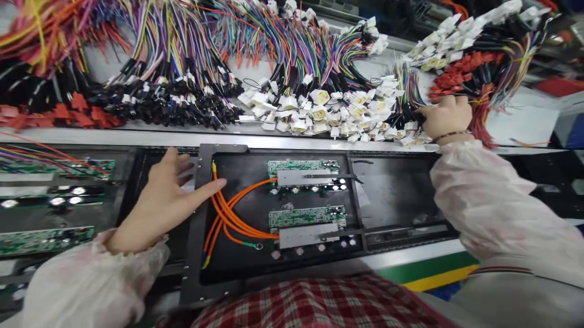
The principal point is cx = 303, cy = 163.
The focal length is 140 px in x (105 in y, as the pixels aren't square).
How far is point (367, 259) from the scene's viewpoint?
298mm

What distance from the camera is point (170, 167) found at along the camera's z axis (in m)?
0.200

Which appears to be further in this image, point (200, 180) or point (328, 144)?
point (328, 144)

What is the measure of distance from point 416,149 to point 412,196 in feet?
0.757

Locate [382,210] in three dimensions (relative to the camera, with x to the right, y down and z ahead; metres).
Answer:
(0.257, 0.203, 0.465)

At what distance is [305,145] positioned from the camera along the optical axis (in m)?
0.335

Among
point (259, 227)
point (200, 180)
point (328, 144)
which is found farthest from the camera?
point (328, 144)

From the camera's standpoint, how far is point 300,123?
300mm

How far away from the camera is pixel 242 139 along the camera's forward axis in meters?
0.320

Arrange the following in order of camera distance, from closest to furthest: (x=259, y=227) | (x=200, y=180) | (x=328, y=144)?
1. (x=200, y=180)
2. (x=259, y=227)
3. (x=328, y=144)

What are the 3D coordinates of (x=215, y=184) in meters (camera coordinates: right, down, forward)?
(-0.126, 0.041, 0.206)

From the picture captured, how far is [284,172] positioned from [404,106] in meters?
0.427

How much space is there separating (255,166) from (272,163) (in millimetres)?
36

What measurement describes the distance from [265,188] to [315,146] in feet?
0.555

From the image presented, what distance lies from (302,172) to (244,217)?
155mm

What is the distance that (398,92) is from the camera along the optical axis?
1.138 feet

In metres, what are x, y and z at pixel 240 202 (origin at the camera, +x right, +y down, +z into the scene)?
(-0.119, 0.101, 0.274)

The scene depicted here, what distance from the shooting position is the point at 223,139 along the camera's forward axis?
1.038 ft

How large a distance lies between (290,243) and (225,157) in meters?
0.241

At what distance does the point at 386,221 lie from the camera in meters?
0.451

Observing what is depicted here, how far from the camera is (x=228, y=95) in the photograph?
1.047ft

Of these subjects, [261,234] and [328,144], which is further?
[328,144]
